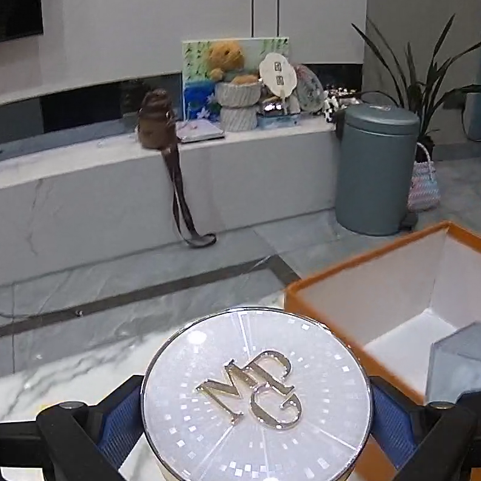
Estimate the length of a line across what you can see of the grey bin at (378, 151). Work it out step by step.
Physical span ≈ 23.3 cm
Opposite edges: (339, 165), (411, 175)
Apparent span = √((411 − 339)² + (175 − 165)²) = 73 px
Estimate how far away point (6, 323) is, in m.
1.073
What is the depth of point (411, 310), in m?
0.457
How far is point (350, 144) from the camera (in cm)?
135.1
